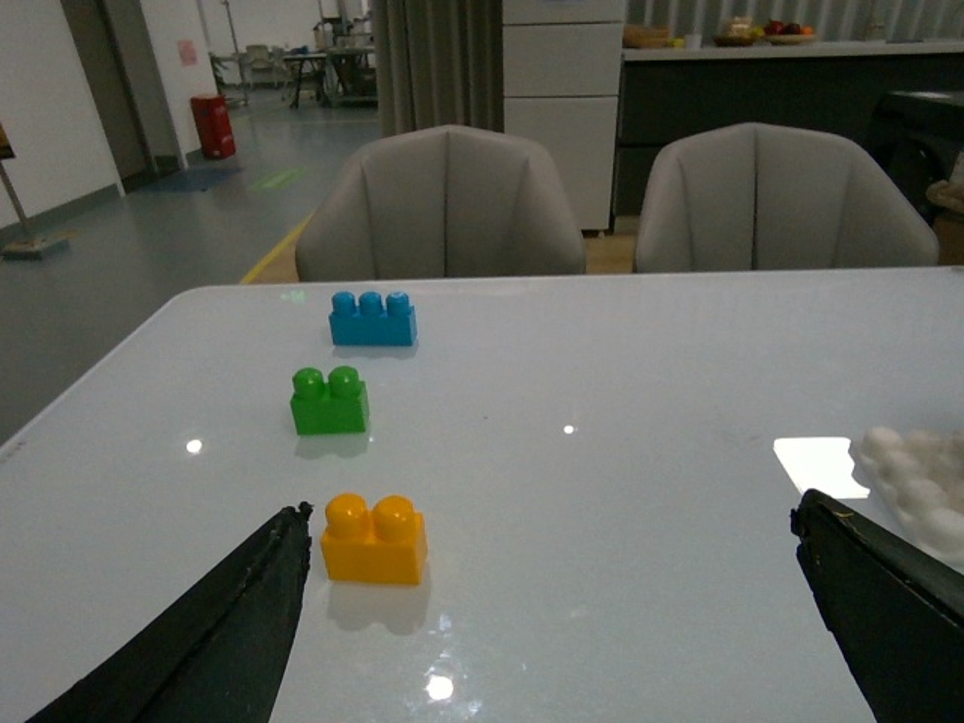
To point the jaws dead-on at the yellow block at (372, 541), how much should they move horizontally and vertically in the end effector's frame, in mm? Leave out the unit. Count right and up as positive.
-79, -219
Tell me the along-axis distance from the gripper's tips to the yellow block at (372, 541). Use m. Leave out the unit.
0.203
